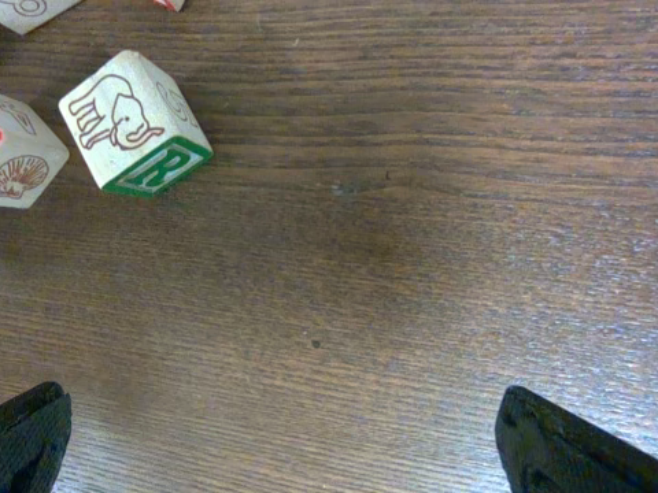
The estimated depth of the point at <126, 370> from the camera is 15.8 centimeters.
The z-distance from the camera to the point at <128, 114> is 12.5 centimeters.
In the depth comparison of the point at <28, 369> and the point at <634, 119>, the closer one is the point at <634, 119>.
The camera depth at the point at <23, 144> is 14.0 centimeters.
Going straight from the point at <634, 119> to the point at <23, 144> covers 19.0 centimeters.
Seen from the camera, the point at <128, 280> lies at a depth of 15.8 centimeters.
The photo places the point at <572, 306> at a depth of 13.9 centimeters.
